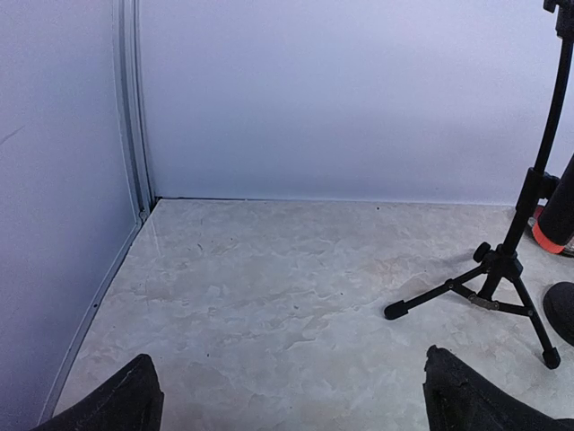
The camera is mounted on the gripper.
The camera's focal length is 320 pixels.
I need to know if point 451,221 is closer than 800 millimetres to the camera. (yes/no) yes
Quick sanity check: point 491,145 more than 200 millimetres out from the camera? (yes/no) yes
From the camera's point of view, which is nearer: point 130,36 or point 95,320? point 95,320
What's the z-distance of point 317,93 from the camera? Roughly is fine. Say it as you would aloud. four hundred twenty-five millimetres
